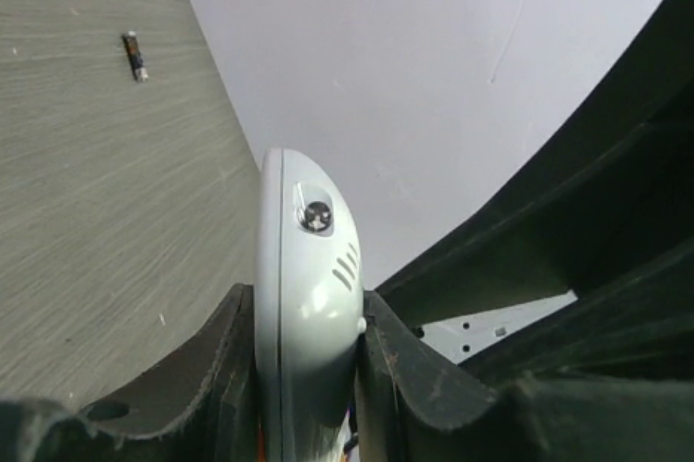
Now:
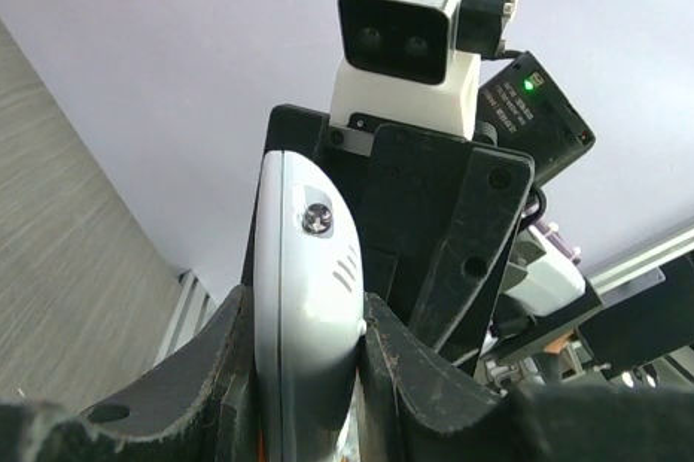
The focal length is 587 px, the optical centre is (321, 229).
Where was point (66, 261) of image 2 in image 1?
[208, 208]
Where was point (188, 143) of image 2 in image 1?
[329, 122]
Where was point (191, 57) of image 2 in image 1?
[349, 37]
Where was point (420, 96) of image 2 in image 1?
moved
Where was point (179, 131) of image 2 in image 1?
[323, 109]
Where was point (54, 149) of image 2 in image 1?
[209, 104]
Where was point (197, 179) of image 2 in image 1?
[331, 159]
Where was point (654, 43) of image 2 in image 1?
out of view
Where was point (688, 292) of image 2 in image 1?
out of view
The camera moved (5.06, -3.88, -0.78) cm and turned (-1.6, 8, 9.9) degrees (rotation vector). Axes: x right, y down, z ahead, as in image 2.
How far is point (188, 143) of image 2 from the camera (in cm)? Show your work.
Match in image 1: (329, 122)
Lens distortion: small
Without the rotation = (329, 122) rotated by (1.6, -8, -9.9) degrees = (227, 111)
Parallax in x = 227 - 188 = 39 px
Pixels from centre = 227 - 321 = -94 px
Depth = (focal length * move right - pixels from centre * move ahead) / parallax = (587 * 5.06 - (-94) * (-0.78)) / 39 = (2970.22 - 73.32) / 39 = 2896.9 / 39 = 74.3 cm
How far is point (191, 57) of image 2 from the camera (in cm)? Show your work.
Match in image 1: (349, 37)
Lens distortion: small
Without the rotation = (349, 37) rotated by (1.6, -8, -9.9) degrees = (232, 22)
Parallax in x = 232 - 191 = 41 px
Pixels from centre = 232 - 321 = -89 px
Depth = (focal length * move right - pixels from centre * move ahead) / parallax = (587 * 5.06 - (-89) * (-0.78)) / 41 = (2970.22 - 69.42) / 41 = 2900.8 / 41 = 70.8 cm
